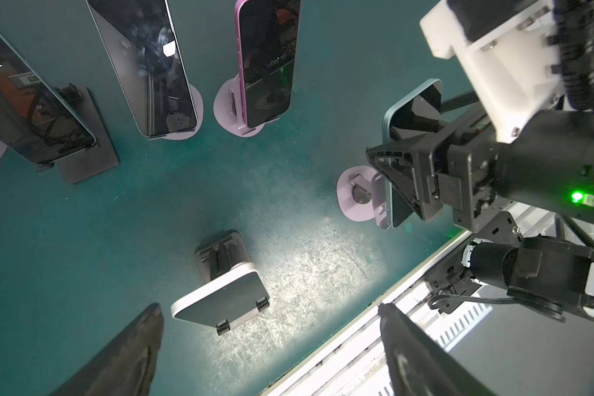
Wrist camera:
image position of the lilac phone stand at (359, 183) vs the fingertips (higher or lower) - higher
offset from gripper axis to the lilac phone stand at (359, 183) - right 14.5 centimeters; down 8.6 centimeters
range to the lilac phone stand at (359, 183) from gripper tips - 32.4 centimeters
